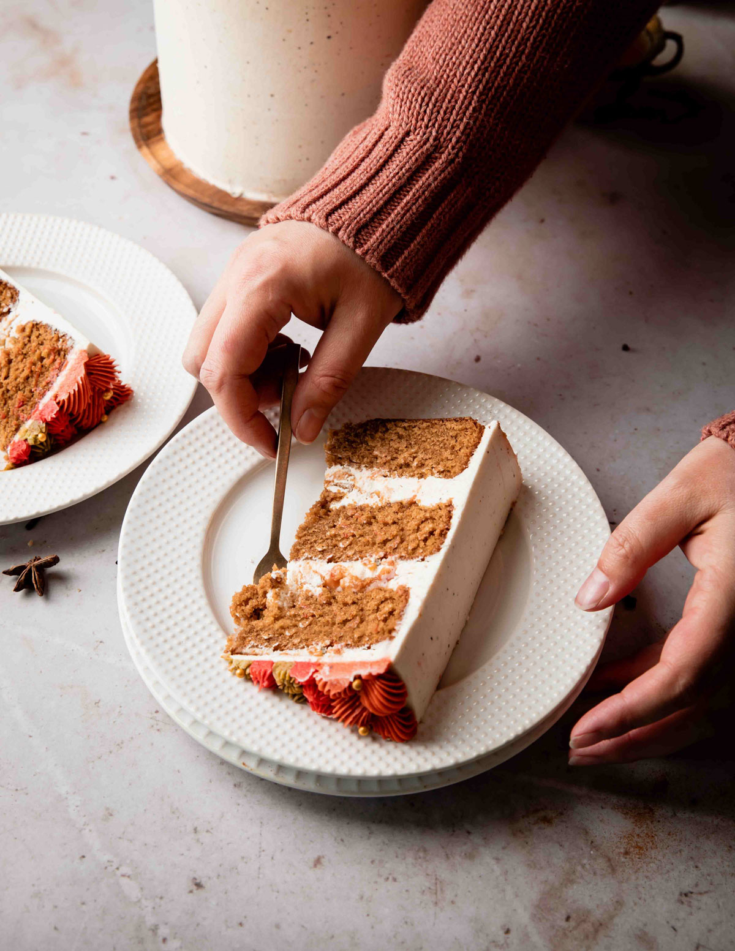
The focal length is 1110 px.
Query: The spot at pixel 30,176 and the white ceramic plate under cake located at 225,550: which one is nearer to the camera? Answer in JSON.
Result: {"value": "white ceramic plate under cake located at 225,550"}
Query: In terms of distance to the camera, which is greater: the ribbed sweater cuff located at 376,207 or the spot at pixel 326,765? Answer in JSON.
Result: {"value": "ribbed sweater cuff located at 376,207"}
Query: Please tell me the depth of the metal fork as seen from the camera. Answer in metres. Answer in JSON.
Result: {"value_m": 0.477}
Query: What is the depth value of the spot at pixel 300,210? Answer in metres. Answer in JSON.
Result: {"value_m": 0.477}
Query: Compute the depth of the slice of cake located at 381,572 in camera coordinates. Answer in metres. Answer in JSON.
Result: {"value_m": 0.446}
